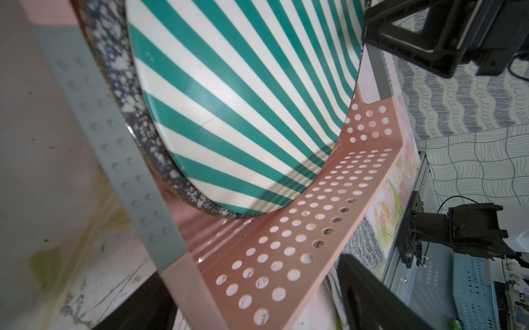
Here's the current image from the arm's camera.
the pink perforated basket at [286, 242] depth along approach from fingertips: 1.7 inches.
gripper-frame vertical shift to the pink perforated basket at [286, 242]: Down 1.4 inches.
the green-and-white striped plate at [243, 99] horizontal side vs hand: Left.
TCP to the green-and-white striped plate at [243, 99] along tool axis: 2.7 inches.
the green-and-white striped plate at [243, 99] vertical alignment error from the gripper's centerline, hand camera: Up 2.6 inches.
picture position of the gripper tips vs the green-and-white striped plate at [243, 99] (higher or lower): Lower.
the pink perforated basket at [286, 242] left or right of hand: Right.
